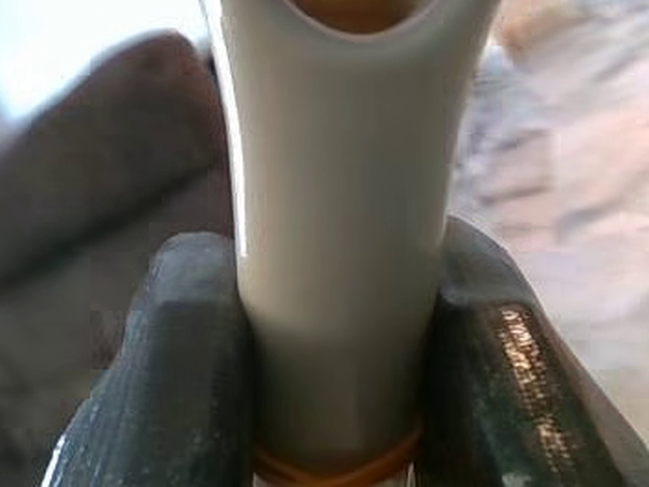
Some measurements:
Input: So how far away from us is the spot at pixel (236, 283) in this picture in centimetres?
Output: about 7.7 cm
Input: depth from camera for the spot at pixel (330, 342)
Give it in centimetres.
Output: about 7.3 cm
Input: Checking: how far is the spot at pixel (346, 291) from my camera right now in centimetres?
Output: about 7.0 cm
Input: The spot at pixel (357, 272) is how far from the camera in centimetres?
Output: about 6.9 cm
